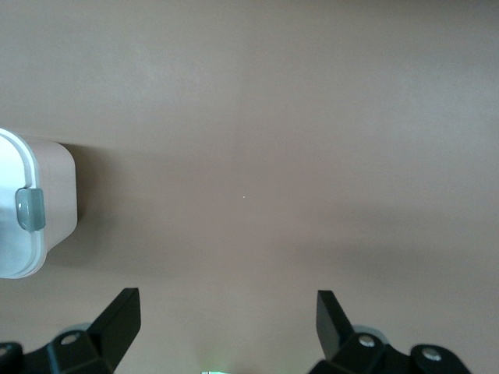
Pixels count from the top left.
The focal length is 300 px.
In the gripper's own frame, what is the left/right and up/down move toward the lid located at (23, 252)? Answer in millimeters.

It's 329 mm to the left and 70 mm down in the gripper's frame.

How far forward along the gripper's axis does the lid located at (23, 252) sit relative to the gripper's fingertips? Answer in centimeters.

Still 28.2 cm.

